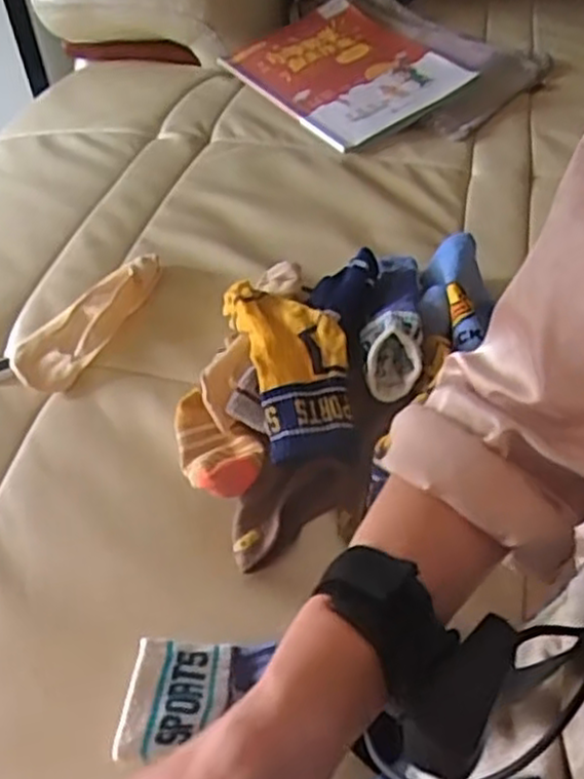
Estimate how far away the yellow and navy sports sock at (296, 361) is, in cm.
57.9
